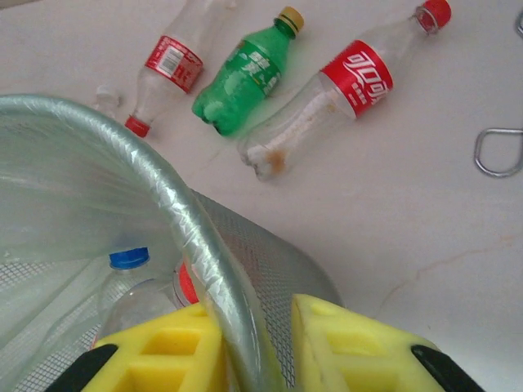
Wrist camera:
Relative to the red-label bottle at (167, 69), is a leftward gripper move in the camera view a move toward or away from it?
Toward.
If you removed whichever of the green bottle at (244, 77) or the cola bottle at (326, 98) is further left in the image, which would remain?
The cola bottle.
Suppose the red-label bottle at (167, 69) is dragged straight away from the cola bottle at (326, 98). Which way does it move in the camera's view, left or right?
Left.
